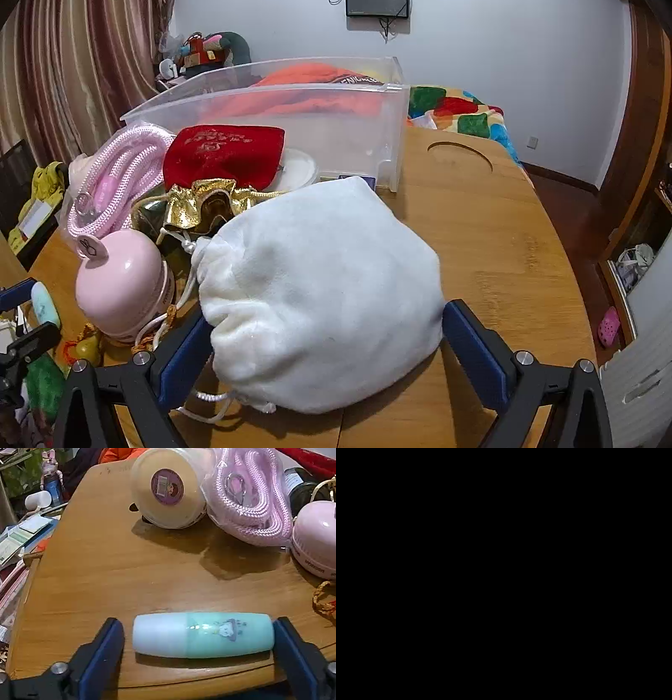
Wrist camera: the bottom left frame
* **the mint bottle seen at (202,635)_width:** 2 centimeters
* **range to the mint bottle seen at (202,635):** 10 centimeters
